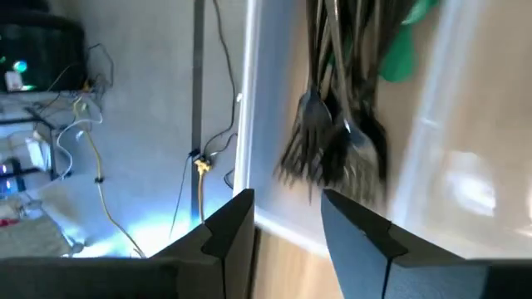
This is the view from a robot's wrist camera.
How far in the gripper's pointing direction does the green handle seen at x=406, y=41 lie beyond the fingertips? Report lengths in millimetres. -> Something like 85 millimetres.
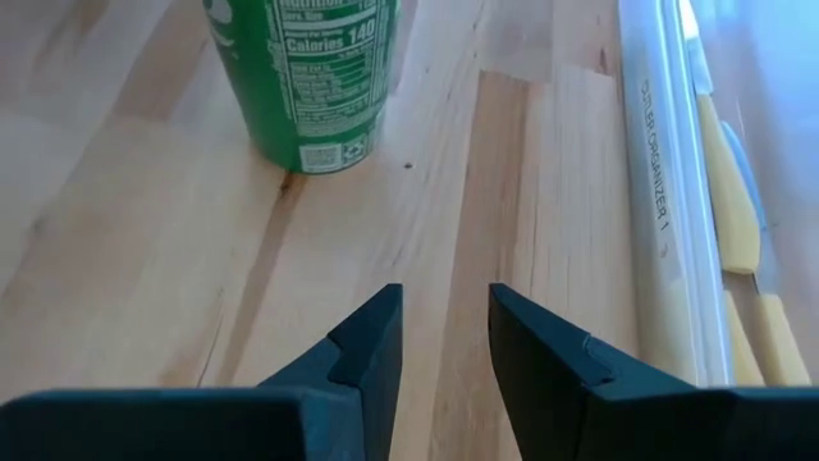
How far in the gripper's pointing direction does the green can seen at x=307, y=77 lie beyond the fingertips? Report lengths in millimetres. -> Something like 45 millimetres.
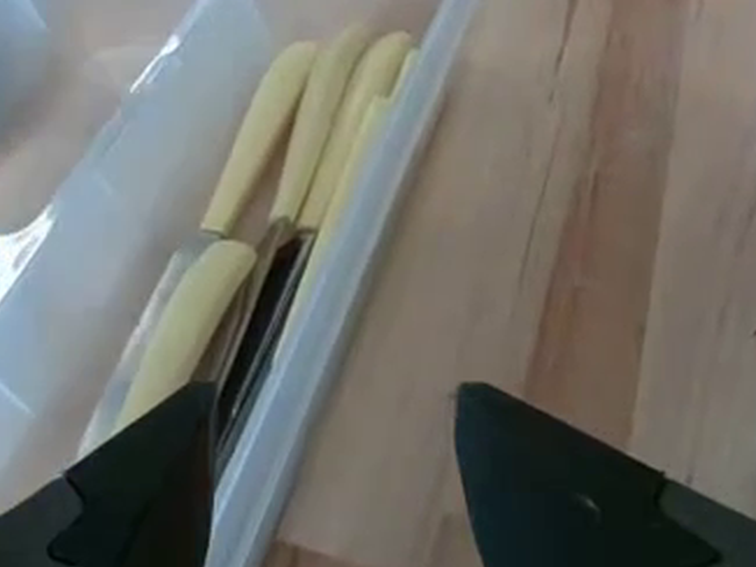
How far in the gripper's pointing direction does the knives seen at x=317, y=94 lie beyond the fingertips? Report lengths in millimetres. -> Something like 224 millimetres.
